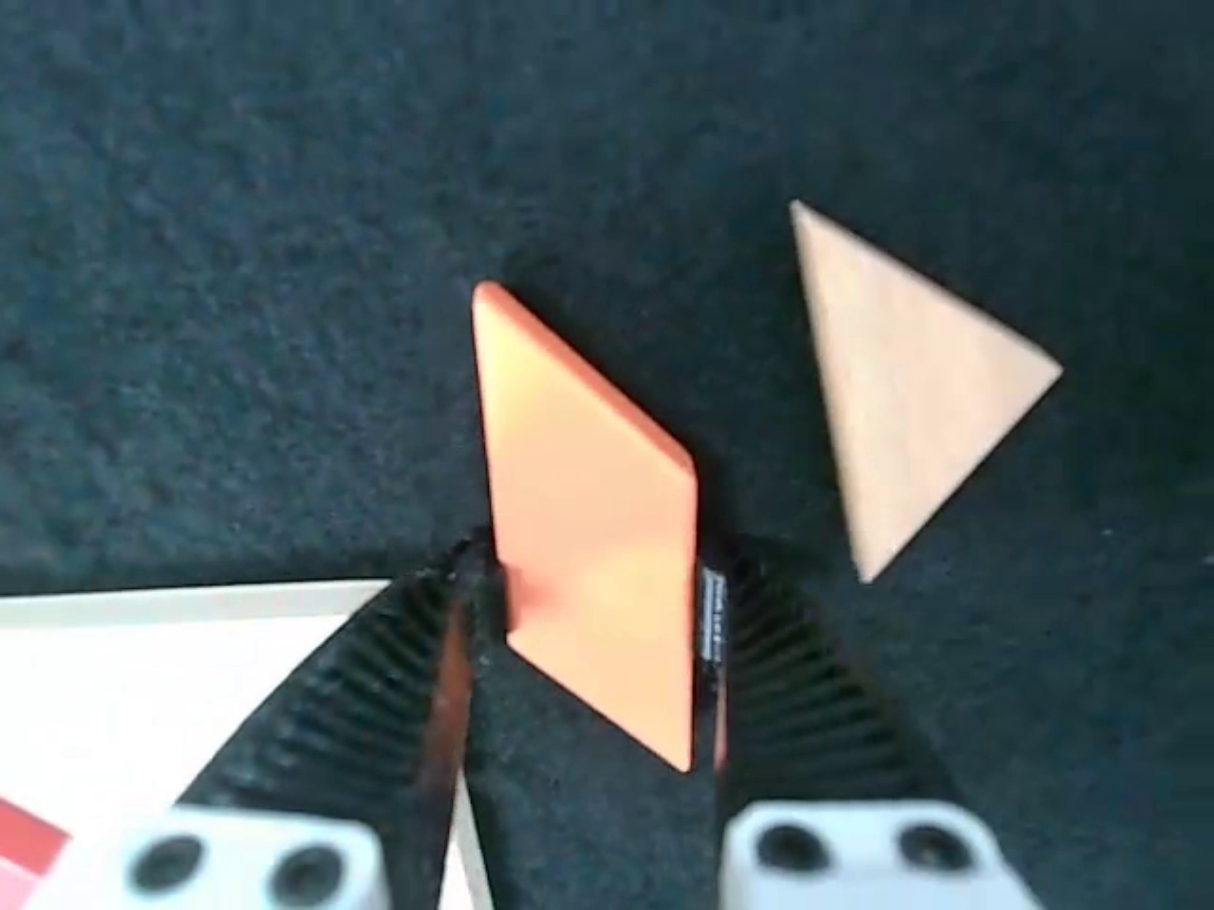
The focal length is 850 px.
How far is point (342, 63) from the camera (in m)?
0.091
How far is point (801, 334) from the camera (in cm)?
10.3
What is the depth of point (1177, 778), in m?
0.135
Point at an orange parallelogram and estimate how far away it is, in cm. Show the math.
Location: (577, 512)
Opposite edges: (493, 535), (697, 514)
Size in the image = √((697 - 493)² + (535 - 514)²) = 205 px
Physical size ≈ 2.8 cm
Depth = focal length · physical size / size in the image = 850 · 2.8 / 205 = 11.6 cm
